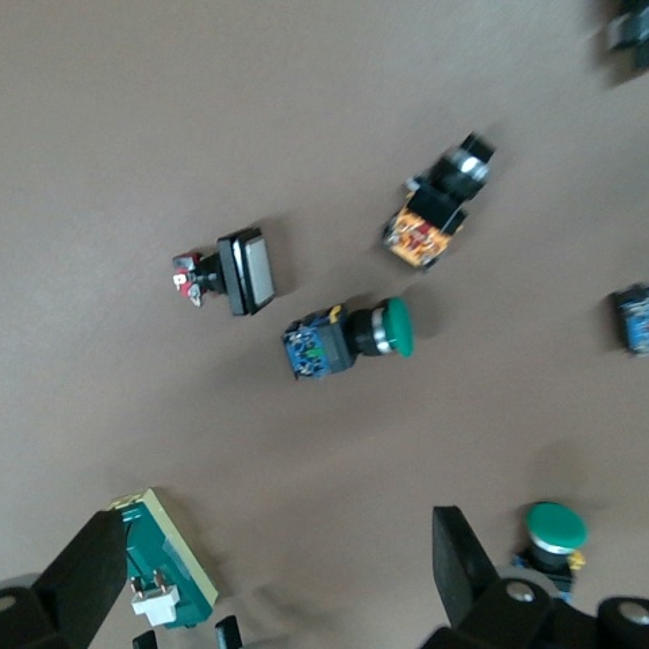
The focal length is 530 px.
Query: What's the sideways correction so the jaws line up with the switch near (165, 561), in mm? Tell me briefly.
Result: 106 millimeters to the left.
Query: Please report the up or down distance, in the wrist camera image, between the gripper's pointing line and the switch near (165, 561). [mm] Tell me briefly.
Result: Just 157 millimeters down.
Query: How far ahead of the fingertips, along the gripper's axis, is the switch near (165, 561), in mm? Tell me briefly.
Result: 238 millimeters along the approach axis.
